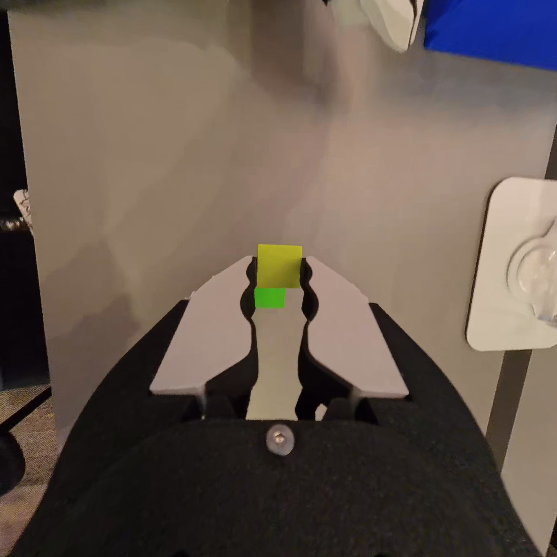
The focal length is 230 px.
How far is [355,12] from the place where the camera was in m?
0.183

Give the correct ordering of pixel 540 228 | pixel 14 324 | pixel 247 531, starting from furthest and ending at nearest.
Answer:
pixel 540 228 > pixel 14 324 > pixel 247 531

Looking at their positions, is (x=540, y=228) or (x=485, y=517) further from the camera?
(x=540, y=228)

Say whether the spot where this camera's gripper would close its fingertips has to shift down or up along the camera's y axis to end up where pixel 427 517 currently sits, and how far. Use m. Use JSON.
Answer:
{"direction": "down", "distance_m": 0.051}

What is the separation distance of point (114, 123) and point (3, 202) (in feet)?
0.461

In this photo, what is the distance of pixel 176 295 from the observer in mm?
253

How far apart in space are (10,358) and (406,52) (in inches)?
22.37

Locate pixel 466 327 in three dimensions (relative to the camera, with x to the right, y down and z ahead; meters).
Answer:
(0.255, 0.066, 0.317)

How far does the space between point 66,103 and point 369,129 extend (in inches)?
11.52

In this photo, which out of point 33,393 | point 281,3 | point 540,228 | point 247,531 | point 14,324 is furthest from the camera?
point 33,393

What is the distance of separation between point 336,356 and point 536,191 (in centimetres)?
40.2

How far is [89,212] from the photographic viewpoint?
0.744 feet

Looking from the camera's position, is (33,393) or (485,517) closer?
(485,517)

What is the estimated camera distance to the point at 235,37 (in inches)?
8.72

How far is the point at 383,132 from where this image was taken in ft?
0.846

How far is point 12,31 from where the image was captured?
195 millimetres

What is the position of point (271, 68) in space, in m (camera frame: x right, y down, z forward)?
(-0.007, -0.207, 0.230)

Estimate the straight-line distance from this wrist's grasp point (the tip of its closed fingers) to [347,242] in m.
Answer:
0.155

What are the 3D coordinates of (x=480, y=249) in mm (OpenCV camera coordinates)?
(260, -38, 301)

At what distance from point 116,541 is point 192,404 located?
0.026 metres

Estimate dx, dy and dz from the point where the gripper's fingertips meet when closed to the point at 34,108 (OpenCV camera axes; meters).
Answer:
(-0.216, -0.139, 0.063)

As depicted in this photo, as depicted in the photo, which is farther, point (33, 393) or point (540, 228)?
point (33, 393)

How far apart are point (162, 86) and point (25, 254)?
0.225 m

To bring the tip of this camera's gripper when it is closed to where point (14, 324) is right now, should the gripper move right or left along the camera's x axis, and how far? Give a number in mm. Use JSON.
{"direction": "left", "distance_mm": 302}

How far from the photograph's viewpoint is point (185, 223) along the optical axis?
243 millimetres

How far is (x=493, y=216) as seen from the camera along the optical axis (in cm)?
29.1

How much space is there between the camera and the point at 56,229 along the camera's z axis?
0.225 meters
